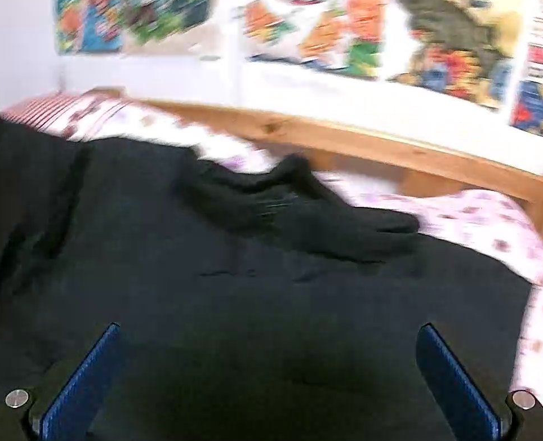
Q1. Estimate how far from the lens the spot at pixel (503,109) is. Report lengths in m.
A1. 0.545

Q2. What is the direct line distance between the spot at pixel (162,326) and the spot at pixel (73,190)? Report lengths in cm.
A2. 19.4

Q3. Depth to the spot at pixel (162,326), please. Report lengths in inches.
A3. 9.7

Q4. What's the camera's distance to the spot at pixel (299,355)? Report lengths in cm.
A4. 23.5

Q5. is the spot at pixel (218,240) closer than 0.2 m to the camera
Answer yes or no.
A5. No.

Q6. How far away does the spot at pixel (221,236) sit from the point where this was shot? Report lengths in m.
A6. 0.341

